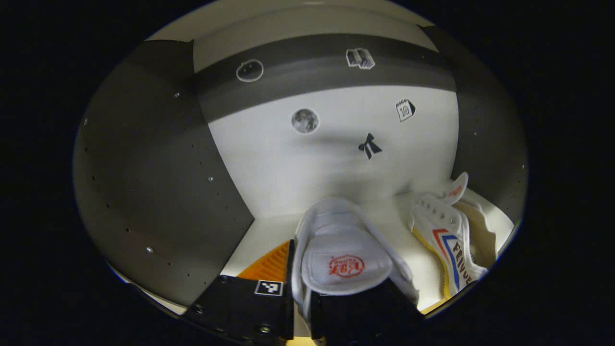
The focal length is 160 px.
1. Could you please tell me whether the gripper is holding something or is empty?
The gripper is holding a white shoe with a red design on it.
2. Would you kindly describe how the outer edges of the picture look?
The outer edges are black, surrounding a rounded, fisheye-style view.
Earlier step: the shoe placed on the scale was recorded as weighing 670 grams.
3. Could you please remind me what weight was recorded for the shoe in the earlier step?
670 grams
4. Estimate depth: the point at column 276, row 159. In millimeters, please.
238 millimeters
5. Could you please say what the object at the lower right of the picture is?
It is a white shoe with red and blue stripes and a yellowish sole.
